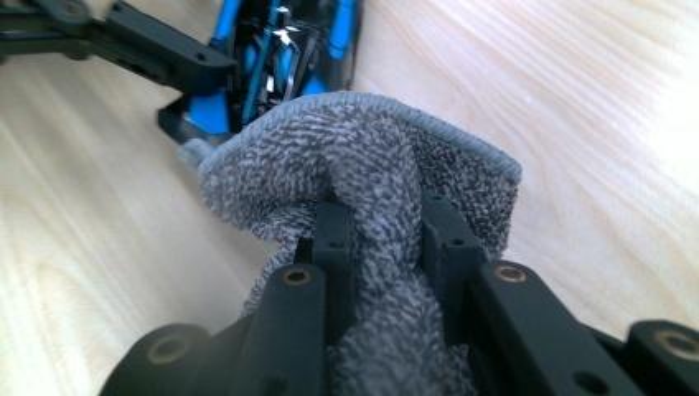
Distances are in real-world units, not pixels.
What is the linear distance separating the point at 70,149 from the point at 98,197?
1.21 inches

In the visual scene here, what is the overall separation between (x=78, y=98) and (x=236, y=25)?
0.091m

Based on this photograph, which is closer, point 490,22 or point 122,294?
point 122,294

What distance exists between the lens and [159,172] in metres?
0.159

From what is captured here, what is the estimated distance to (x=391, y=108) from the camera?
92 mm

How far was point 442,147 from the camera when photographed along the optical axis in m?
0.093

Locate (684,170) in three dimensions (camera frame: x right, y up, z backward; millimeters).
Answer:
(146, 12, -155)

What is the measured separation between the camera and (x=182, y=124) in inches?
5.08

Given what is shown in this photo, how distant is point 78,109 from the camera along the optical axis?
17.2cm

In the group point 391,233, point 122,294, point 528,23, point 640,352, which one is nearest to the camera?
point 640,352

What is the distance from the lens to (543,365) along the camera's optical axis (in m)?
0.048

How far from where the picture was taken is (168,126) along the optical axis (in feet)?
0.424

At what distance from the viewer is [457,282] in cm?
7.5

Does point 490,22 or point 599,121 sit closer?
point 599,121

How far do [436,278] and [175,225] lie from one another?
4.60 inches

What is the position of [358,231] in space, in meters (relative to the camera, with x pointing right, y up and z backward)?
(0.002, -0.008, -0.084)

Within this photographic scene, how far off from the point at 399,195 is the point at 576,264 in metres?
0.099
